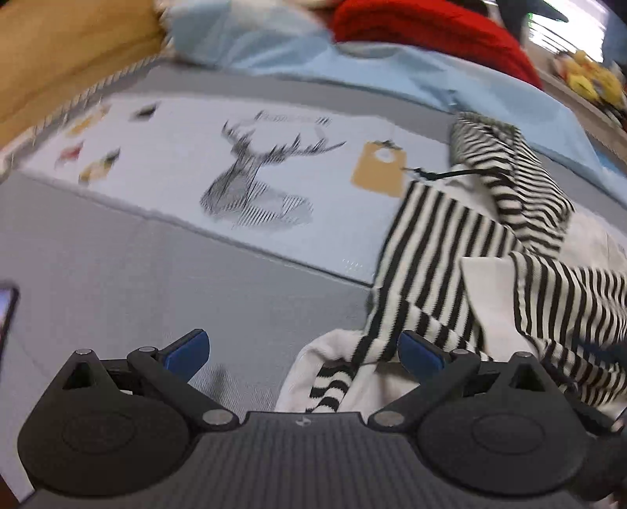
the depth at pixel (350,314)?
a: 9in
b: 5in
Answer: a: 9in
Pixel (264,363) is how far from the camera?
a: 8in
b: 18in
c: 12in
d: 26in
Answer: a: 8in
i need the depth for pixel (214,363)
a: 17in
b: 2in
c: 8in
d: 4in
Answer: c: 8in
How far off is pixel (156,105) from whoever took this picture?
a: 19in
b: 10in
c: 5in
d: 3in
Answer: a: 19in
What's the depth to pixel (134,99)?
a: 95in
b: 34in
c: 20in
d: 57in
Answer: c: 20in
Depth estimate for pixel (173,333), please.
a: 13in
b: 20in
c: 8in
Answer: c: 8in
